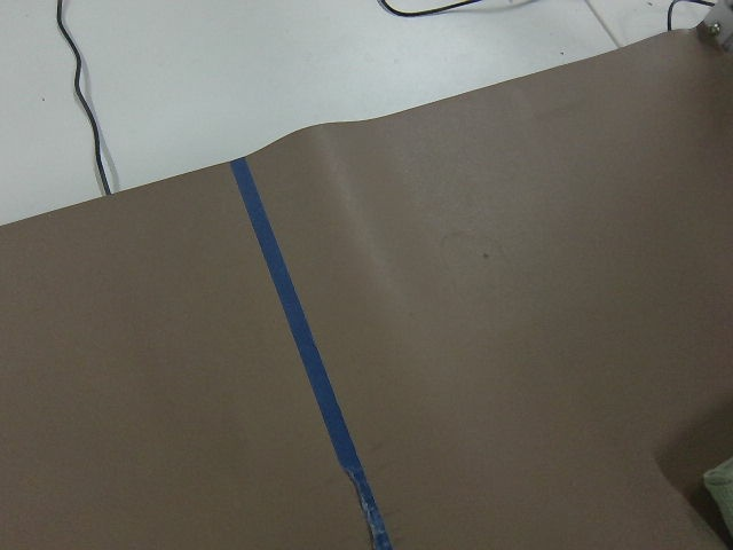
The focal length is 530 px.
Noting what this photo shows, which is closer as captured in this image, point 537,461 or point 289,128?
point 537,461

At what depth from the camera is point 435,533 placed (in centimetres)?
26.8

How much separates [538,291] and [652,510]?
0.130m

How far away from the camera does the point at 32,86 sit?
468mm

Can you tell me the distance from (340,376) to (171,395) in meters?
0.090

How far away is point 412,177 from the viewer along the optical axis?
1.126ft

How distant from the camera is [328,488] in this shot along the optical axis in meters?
0.272

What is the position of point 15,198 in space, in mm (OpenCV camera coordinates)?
(-282, -64, 426)

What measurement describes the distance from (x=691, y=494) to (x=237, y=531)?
0.238 m

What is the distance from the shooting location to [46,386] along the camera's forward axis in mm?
280

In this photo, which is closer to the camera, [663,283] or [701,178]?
[663,283]

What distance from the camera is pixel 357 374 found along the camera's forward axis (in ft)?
0.965

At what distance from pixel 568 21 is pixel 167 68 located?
403 mm

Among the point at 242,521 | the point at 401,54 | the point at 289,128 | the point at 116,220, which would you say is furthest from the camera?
the point at 401,54

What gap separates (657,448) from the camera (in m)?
0.291

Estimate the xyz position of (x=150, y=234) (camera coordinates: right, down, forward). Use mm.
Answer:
(-128, -26, 315)

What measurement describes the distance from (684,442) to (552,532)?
0.092m

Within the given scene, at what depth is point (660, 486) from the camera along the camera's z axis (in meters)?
0.284

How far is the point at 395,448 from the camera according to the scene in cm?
28.1

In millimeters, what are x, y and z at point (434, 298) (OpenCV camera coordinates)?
(40, 12, 314)

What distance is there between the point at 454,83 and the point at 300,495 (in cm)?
39.7

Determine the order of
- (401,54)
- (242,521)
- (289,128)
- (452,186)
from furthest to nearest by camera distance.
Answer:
(401,54) > (289,128) > (452,186) > (242,521)

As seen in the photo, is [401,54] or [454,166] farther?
[401,54]
